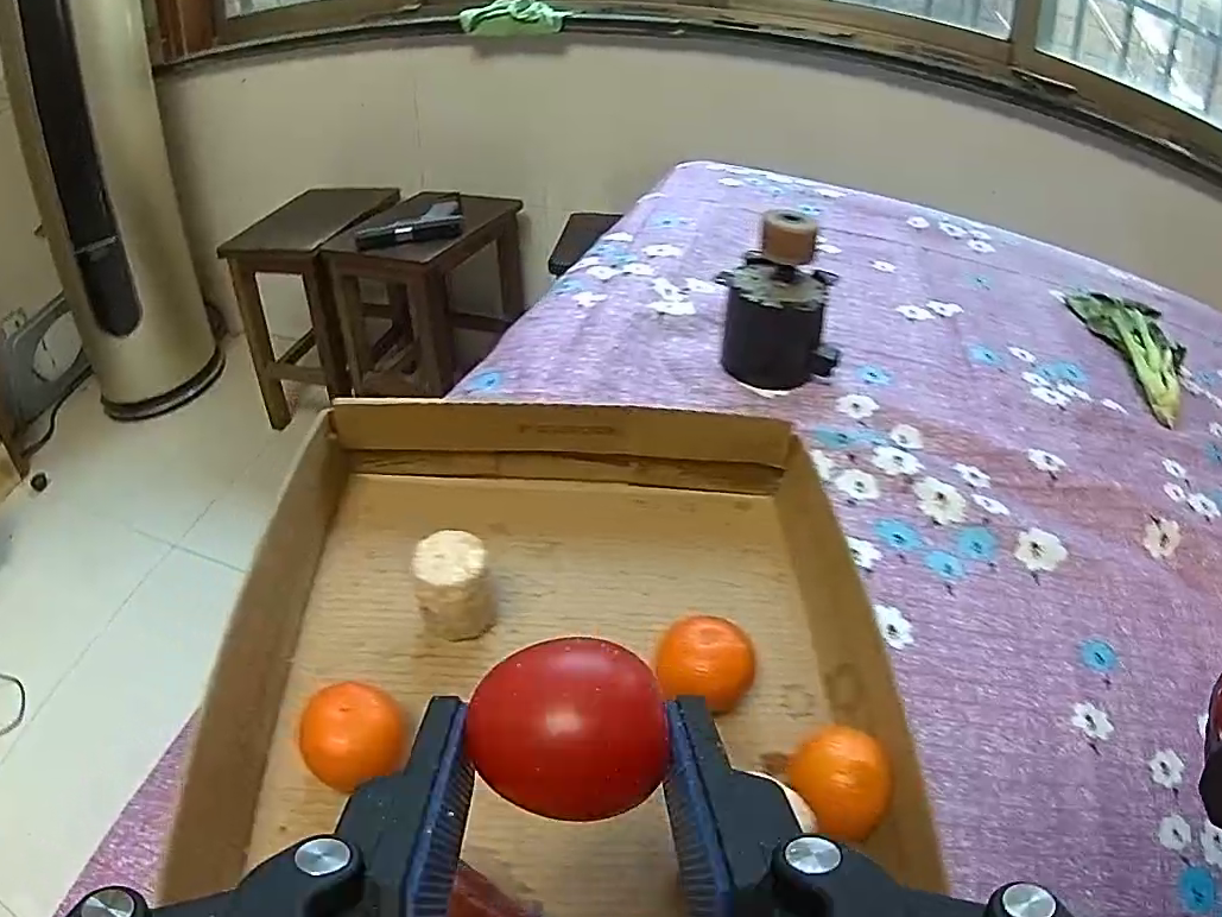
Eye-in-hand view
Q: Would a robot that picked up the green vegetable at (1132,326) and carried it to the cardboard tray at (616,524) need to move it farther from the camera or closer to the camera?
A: closer
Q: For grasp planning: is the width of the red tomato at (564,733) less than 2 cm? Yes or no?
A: no
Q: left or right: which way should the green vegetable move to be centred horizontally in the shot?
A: left
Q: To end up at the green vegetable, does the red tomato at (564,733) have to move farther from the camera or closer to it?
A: farther
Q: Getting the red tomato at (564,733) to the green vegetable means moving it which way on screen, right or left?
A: right
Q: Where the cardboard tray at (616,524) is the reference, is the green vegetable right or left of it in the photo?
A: right
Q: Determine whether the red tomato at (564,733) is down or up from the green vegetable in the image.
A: down
